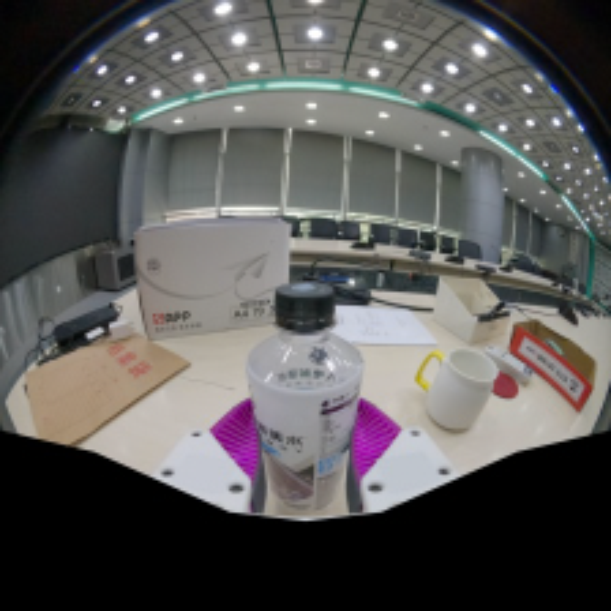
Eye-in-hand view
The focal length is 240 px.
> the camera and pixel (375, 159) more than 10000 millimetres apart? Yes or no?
no
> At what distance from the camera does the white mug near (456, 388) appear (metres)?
Somewhere near 0.228 metres.
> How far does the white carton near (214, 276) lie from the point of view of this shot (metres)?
Looks like 0.427 metres.
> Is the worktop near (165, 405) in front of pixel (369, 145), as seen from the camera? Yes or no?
yes
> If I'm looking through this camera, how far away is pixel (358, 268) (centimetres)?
Estimated at 186.7 centimetres.
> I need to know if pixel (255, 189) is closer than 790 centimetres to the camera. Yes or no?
yes
